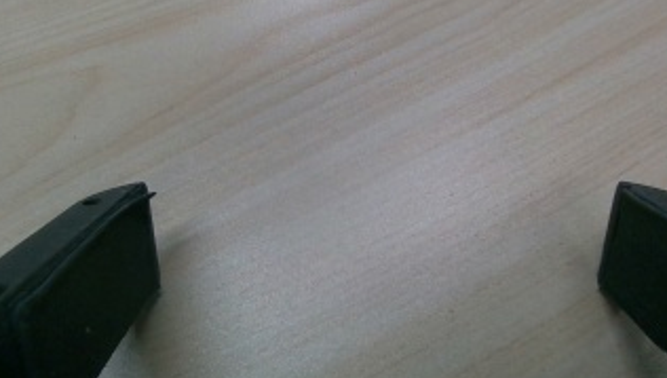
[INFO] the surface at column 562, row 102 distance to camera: 0.120 m.
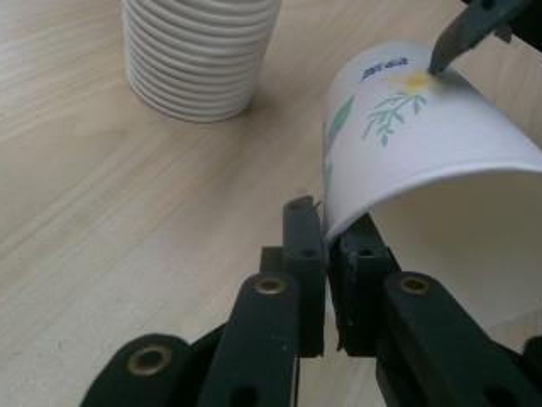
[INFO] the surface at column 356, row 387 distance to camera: 0.146 m.
